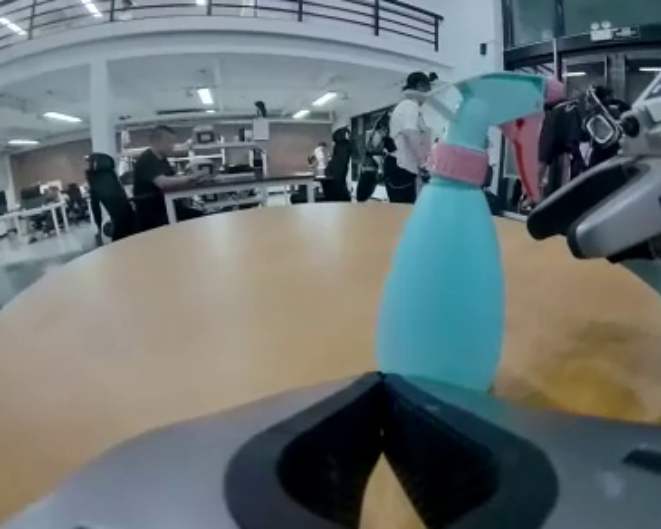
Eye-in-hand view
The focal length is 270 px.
- distance from camera to point <598, 408>? Round it.
- 11 centimeters
- Locate the pink collar with one point. Write "n/a" for anything that's not in the picture.
- <460, 165>
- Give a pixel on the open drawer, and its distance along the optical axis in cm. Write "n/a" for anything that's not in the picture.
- n/a
